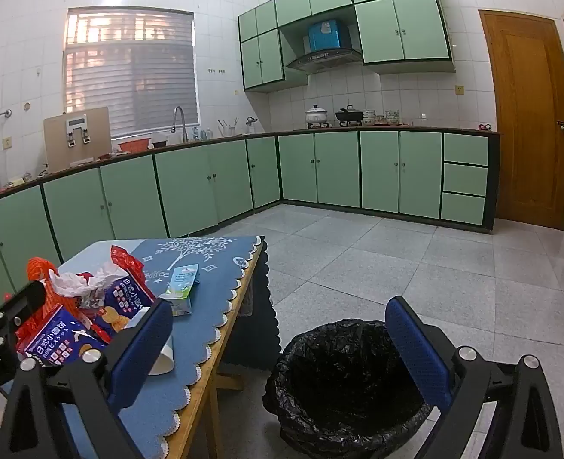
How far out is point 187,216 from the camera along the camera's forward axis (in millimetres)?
2050

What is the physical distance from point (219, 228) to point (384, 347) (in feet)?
6.49

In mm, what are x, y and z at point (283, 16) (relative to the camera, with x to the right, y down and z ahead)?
(23, -2317, 2185)

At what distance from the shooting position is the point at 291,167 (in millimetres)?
2695

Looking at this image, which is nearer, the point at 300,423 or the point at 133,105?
the point at 300,423

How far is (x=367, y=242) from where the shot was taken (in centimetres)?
177.0

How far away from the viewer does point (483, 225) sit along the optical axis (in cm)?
162.4

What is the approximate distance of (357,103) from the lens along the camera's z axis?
251.9 centimetres

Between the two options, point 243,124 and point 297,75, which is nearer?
point 297,75

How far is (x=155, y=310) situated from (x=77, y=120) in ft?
6.92

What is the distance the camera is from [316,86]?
107.95 inches

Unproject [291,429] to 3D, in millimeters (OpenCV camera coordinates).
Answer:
(18, 358, 374)

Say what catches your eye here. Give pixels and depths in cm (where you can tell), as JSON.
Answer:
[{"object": "black-lined bin", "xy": [347, 386], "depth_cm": 59.0}, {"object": "wooden door", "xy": [532, 120]}]

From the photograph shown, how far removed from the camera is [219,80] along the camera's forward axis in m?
2.62

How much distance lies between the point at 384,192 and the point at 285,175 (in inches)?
42.95

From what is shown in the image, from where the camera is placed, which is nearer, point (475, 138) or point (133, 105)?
point (475, 138)

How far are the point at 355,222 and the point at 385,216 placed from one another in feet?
0.98

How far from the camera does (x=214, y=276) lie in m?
0.47
